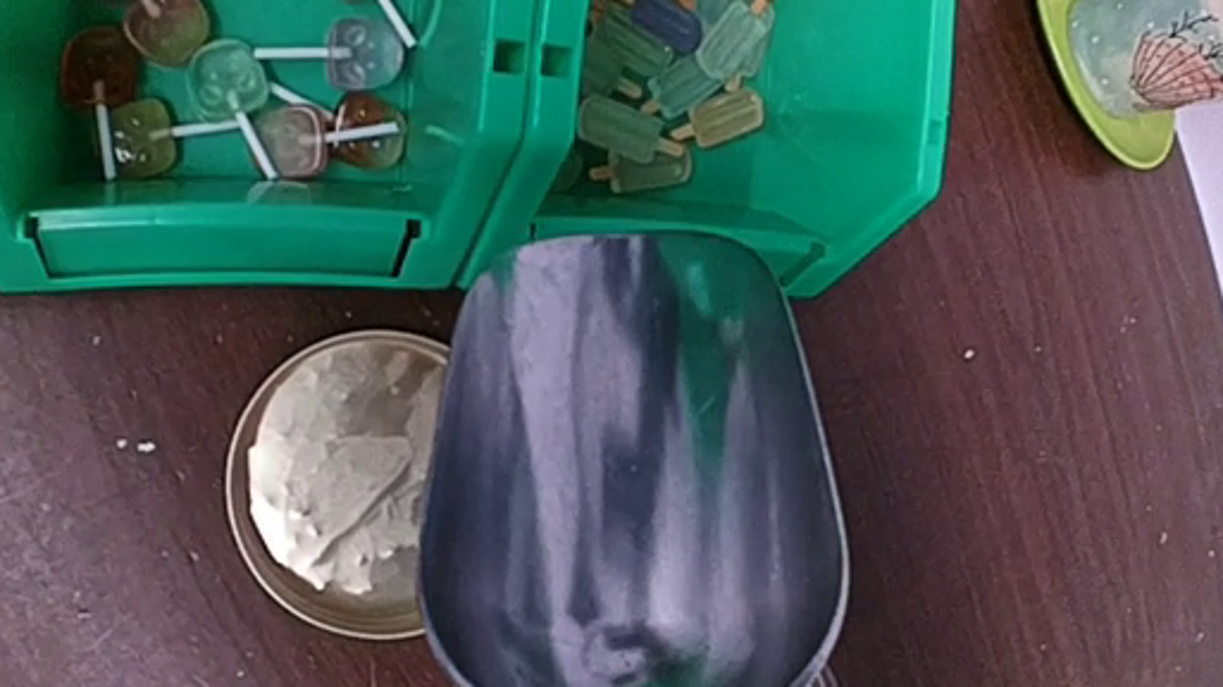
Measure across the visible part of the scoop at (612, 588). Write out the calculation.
Physical size ~ 5.7 cm
Edges: (420, 594), (847, 582)
Apparent size = sqrt((847 - 420)**2 + (594 - 582)**2) = 427 px
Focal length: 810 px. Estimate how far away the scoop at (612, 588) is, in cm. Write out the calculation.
Depth = focal length * physical size / apparent size = 810 * 5.7 / 427 = 10.8 cm
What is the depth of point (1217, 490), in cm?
44.7
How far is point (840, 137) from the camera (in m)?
0.234
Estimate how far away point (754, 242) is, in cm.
23.1
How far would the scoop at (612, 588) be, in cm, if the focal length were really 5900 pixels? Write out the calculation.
Depth = focal length * physical size / apparent size = 5900 * 5.7 / 427 = 78.8 cm
